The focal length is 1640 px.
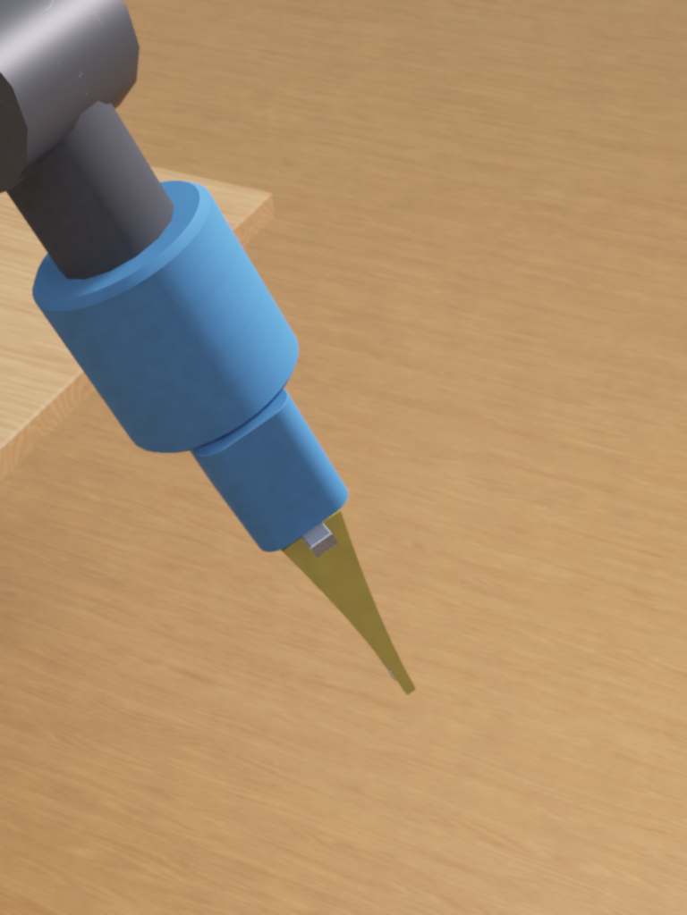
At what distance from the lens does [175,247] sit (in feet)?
1.829

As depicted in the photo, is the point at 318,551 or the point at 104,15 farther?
the point at 318,551

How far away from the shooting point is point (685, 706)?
198.7cm

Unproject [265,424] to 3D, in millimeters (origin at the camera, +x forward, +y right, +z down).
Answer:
(592, -28, -12)

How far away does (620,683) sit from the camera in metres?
2.020

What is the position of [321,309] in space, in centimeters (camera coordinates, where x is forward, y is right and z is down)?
(270.6, -3.6, -24.4)

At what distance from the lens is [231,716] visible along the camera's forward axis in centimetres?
199.7

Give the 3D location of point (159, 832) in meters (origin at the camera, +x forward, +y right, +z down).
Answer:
(1.860, -0.208, 0.425)

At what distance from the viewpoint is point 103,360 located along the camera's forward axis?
0.575m

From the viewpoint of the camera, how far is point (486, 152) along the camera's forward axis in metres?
3.120

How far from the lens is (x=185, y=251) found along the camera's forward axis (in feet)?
1.832

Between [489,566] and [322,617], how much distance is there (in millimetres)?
241

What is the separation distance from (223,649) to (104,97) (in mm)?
1584

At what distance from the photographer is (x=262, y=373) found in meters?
0.589

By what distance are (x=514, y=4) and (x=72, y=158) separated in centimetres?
329.4

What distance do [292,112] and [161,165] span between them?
32.3cm

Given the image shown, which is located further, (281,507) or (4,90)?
(281,507)

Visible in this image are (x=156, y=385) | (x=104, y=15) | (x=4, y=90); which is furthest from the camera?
(x=156, y=385)

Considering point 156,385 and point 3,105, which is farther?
point 156,385

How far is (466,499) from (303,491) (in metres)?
1.710

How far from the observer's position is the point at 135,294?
0.555 m

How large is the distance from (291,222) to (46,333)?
158.5cm

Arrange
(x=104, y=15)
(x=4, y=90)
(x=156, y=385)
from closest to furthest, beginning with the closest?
(x=4, y=90) → (x=104, y=15) → (x=156, y=385)
